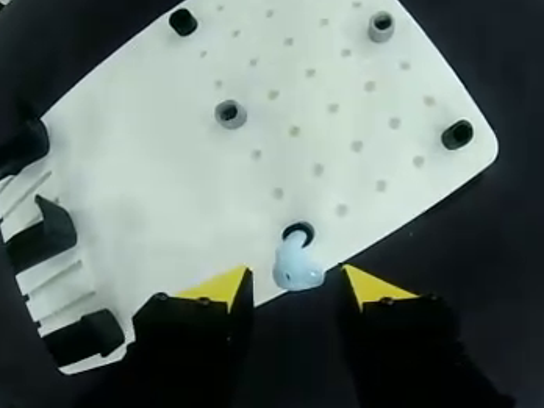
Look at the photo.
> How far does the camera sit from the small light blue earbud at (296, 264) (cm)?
11.3
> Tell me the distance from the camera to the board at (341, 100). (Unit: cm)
14.0
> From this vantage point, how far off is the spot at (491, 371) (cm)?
12.8
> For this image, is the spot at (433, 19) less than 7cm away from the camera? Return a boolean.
False
